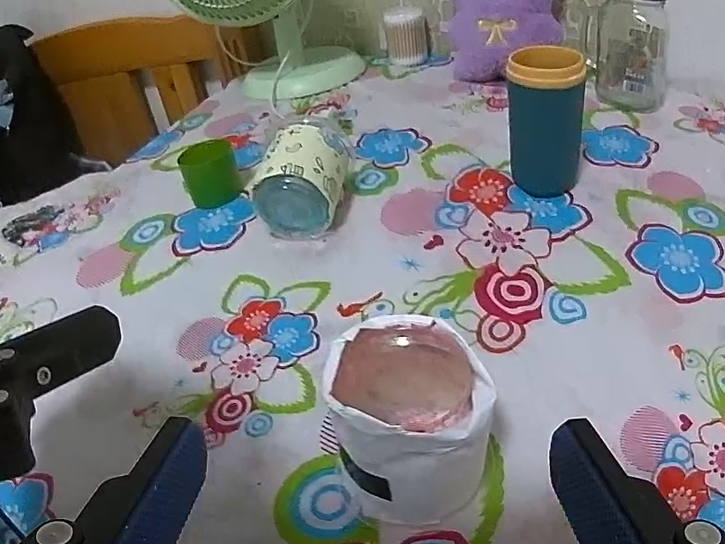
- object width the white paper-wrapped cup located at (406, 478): 6.1 cm.
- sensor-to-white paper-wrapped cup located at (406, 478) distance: 19.5 cm.
